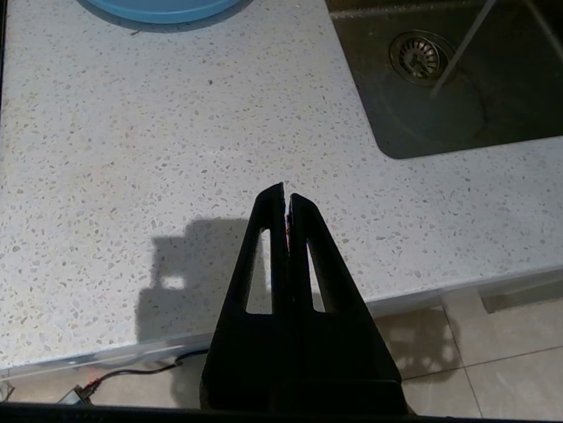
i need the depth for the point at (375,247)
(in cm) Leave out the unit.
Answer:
26.8
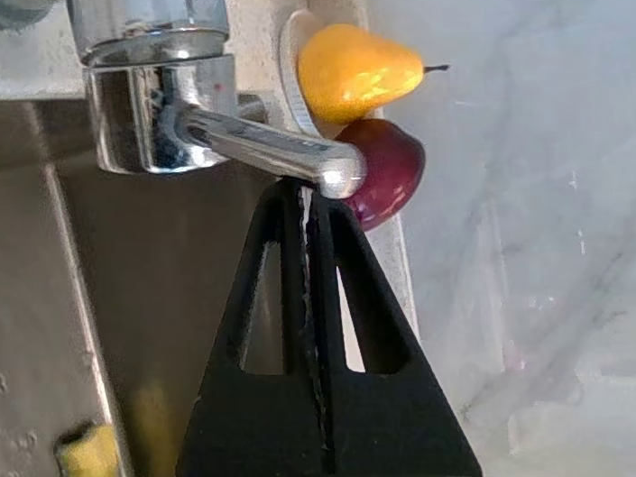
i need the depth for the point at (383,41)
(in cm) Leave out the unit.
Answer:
51.0
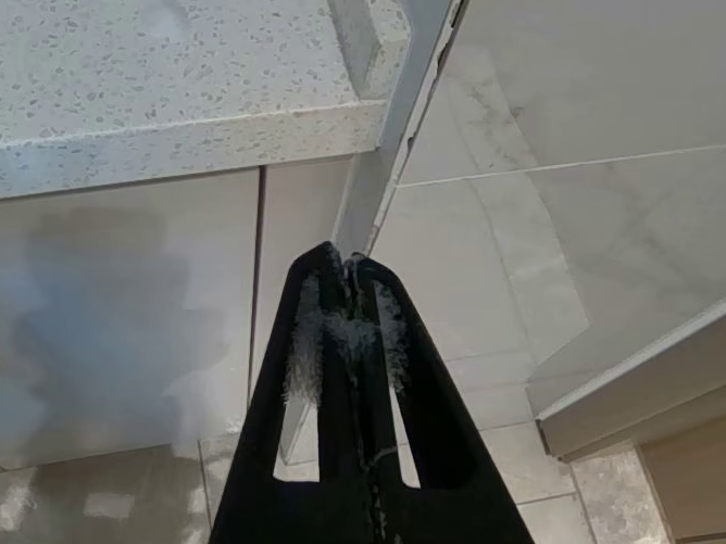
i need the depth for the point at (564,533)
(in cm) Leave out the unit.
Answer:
105.3
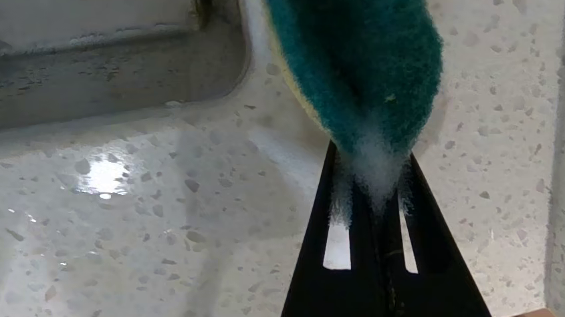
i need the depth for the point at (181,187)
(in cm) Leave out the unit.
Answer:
12.4
